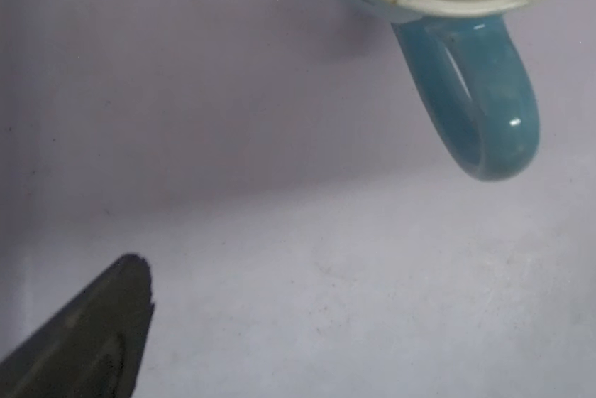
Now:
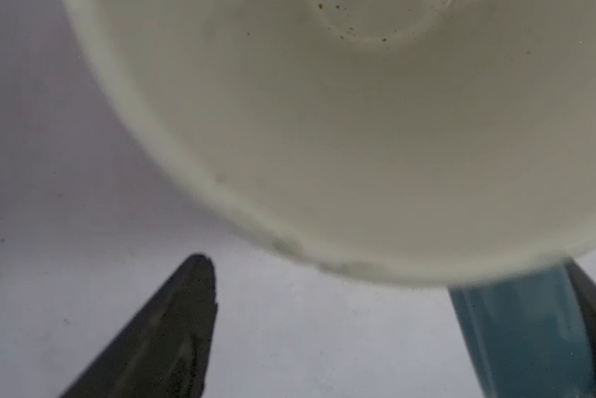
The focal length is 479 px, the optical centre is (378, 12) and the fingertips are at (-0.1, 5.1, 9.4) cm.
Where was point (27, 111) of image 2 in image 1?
[83, 30]
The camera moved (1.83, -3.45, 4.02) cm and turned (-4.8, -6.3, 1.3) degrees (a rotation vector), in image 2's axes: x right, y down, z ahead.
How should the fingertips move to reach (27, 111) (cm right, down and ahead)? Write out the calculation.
Same point in image 1: (83, 30)
Lens distortion: small
With the camera's turn undone = (83, 30) rotated by (4.8, 6.3, -1.3) degrees = (151, -4)
Shift in x = 151 - 27 = 124 px
Pixels from centre = 151 - 378 = -227 px
Depth = (focal length · move right - pixels from centre · move ahead) / shift = (479 · 1.83 - (-227) · 4.02) / 124 = (876.57 - (-912.54)) / 124 = 1789.11 / 124 = 14.4 cm
Right of the camera ≈ -10.6 cm
Down from the camera ≈ 2.8 cm
Offset = (right, down, depth) - fingertips = (-10.6, 2.8, 14.4) - (-0.1, 5.1, 9.4) = (-10.5, -2.3, 5.0) cm
Between the fingers? no
